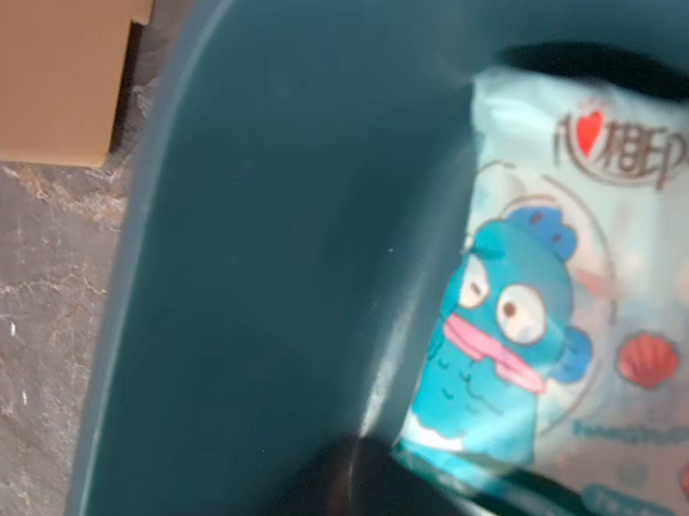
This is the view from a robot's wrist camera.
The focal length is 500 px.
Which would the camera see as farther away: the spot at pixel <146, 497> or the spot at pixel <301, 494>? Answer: The spot at pixel <301, 494>
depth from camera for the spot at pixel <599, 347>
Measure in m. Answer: Roughly 0.068 m
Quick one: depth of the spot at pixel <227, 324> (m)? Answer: Roughly 0.099 m
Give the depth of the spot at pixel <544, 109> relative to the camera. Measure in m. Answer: Roughly 0.074 m
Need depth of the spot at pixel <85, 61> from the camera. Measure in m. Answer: Roughly 0.188 m
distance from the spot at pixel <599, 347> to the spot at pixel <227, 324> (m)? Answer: Roughly 0.066 m
